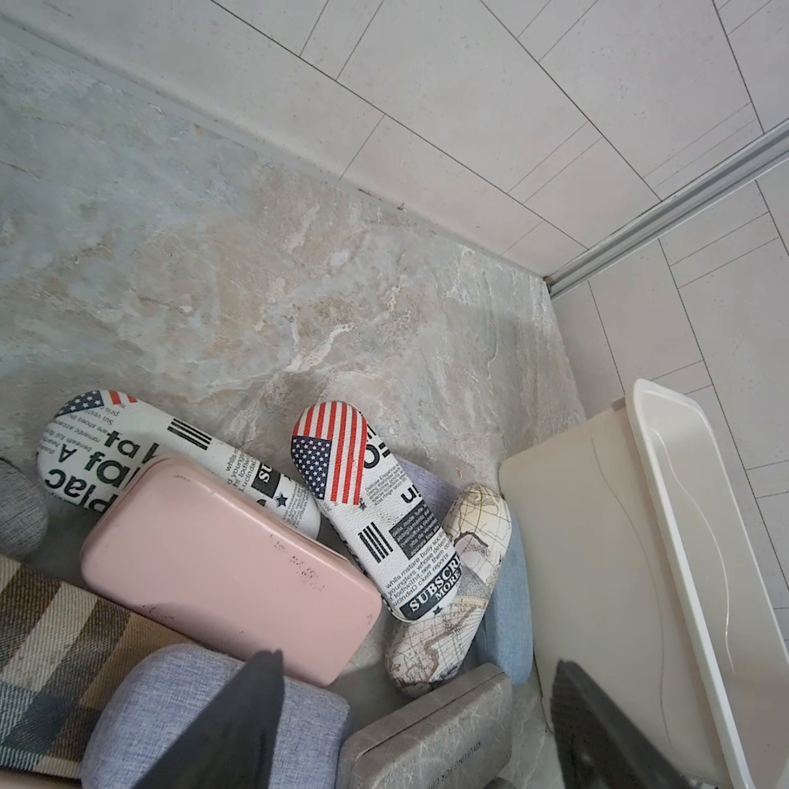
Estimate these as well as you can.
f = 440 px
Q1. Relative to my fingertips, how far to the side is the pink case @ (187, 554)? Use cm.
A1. 11.9cm to the left

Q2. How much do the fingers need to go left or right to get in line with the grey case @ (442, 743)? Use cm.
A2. 1.3cm to the right

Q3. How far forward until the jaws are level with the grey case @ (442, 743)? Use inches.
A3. 3.9in

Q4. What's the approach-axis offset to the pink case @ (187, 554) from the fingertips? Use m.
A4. 0.107m

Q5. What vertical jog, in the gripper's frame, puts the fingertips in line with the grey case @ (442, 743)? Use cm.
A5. 21.2cm down

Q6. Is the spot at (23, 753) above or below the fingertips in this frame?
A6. below

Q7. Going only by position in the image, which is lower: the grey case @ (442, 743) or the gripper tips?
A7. the grey case @ (442, 743)

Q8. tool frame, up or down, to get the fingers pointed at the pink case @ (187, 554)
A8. down

